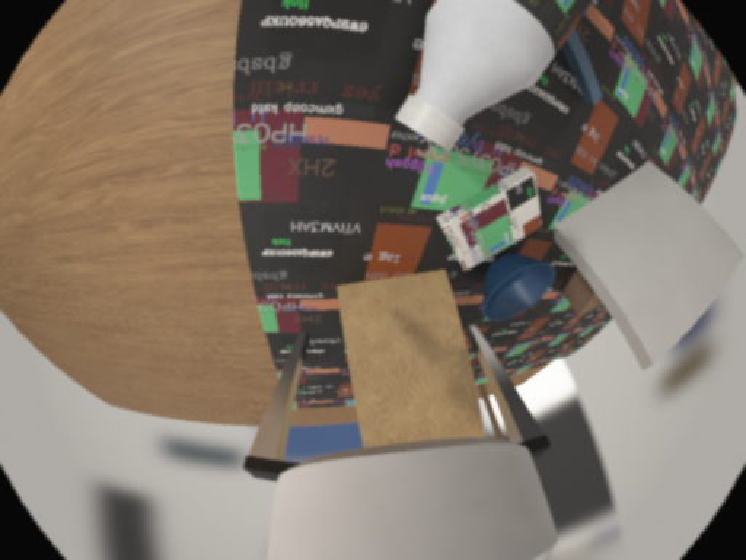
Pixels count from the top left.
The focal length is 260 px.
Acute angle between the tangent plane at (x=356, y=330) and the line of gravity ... 20 degrees
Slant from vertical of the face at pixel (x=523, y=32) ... 84 degrees
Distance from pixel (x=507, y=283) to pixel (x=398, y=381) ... 0.158 m
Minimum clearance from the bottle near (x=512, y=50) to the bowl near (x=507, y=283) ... 0.127 m
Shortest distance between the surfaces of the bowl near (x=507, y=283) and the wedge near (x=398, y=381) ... 0.030 m
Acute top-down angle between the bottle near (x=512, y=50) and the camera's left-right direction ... 61 degrees
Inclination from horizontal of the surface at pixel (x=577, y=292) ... 90 degrees
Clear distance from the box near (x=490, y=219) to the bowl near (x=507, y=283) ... 0.016 m
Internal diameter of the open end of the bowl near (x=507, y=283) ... 0.080 m
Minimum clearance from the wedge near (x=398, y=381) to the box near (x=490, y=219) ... 0.015 m
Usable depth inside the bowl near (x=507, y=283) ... 0.027 m
